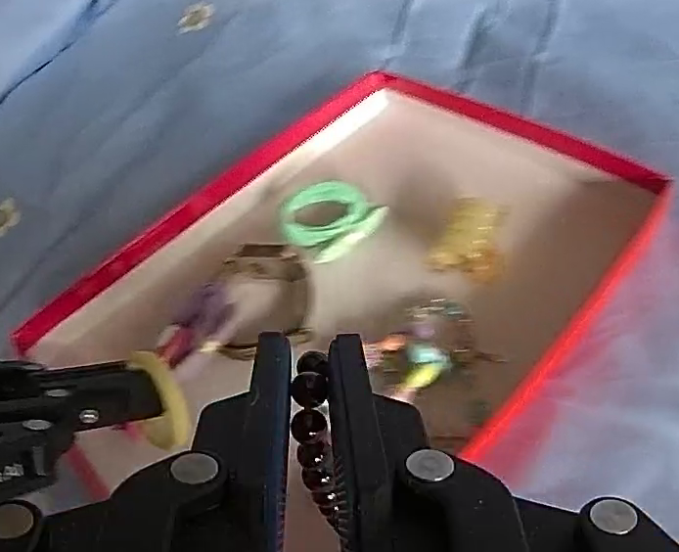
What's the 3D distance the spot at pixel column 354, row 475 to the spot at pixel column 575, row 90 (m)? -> 0.340 metres
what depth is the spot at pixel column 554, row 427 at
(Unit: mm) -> 228 millimetres
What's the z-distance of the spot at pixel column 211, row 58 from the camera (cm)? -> 54.5 centimetres
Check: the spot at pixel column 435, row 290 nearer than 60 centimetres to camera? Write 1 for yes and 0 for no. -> 1
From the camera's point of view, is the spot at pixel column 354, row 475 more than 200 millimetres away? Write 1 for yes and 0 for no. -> 0
